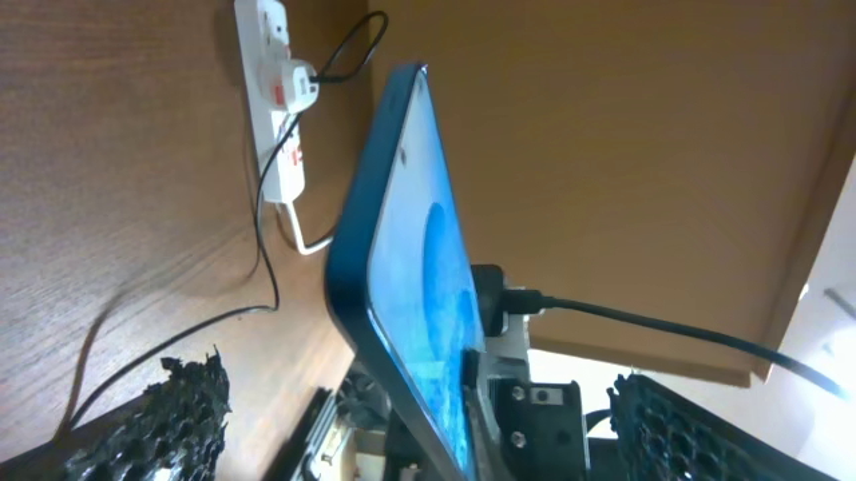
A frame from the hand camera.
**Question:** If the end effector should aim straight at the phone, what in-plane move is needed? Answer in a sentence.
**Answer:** The alignment correction needed for the phone in the gripper frame is 0.4 centimeters left and 2.6 centimeters up.

